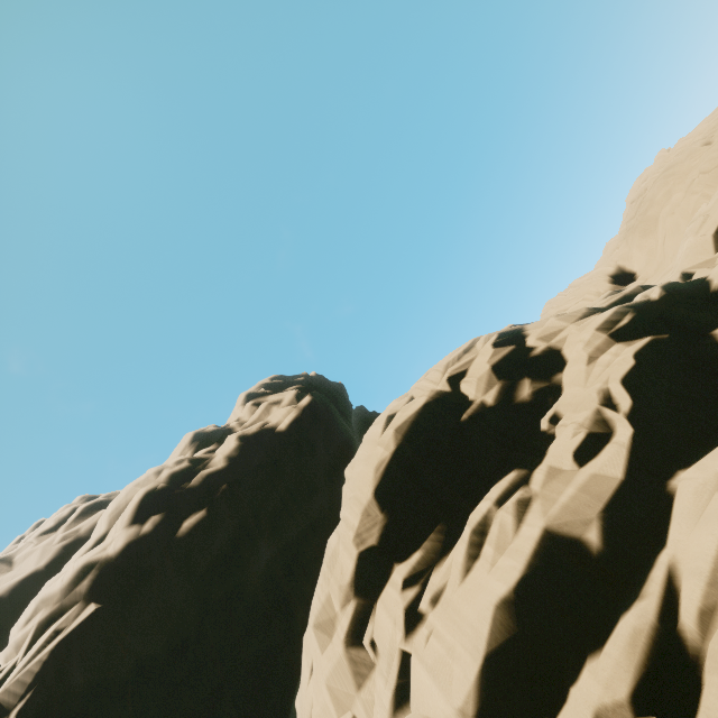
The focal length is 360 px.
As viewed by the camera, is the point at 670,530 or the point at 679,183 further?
the point at 679,183

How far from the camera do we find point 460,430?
13.2 m

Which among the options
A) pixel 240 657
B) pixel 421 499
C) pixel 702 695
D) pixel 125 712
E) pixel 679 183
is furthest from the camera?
pixel 679 183

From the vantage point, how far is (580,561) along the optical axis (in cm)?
826

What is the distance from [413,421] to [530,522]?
5540 millimetres

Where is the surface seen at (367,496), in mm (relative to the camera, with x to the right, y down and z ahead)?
(286, 4672, 12203)

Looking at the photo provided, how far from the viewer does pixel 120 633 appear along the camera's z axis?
20.0 m

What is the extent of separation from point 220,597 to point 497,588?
68.1 feet

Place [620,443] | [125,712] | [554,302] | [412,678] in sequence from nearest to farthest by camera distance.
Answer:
[412,678]
[620,443]
[125,712]
[554,302]

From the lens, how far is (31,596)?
110 feet

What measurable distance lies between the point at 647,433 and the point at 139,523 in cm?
3002

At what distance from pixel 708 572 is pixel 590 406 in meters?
4.86

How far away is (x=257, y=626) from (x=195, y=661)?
3.47 m

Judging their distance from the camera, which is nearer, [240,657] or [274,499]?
[240,657]

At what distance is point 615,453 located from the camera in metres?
9.81

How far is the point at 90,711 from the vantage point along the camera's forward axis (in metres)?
17.4

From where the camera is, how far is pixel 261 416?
117 ft

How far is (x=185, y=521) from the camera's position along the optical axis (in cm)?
2439

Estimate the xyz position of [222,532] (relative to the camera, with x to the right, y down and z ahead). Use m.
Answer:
(-9.35, 11.89, 24.62)

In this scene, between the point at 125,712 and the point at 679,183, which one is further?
the point at 679,183

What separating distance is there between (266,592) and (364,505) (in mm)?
16224

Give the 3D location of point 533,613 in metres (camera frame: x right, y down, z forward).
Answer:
(3.74, 5.45, 7.70)

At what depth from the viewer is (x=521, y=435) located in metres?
12.7
